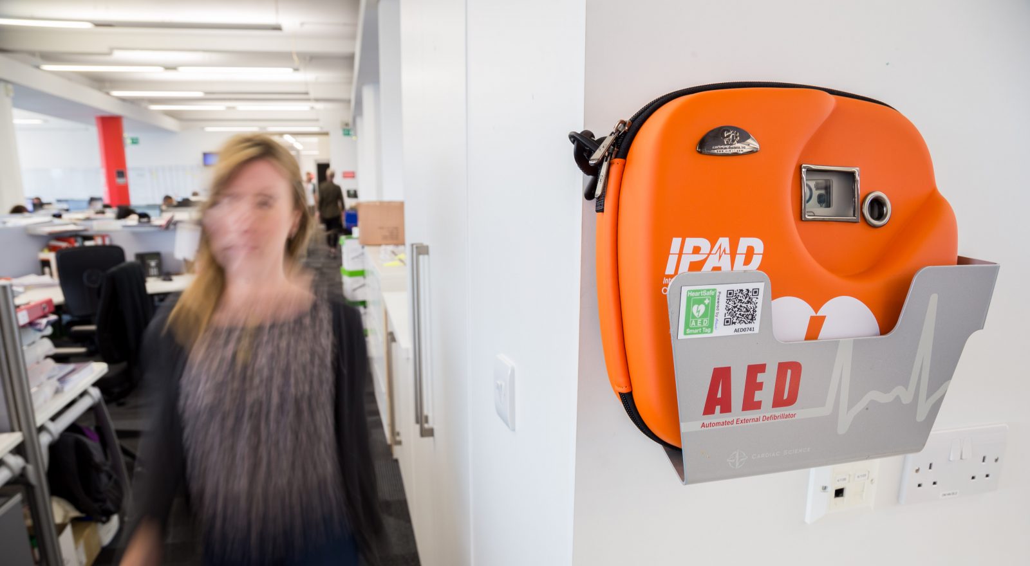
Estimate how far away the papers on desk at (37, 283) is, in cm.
427.7
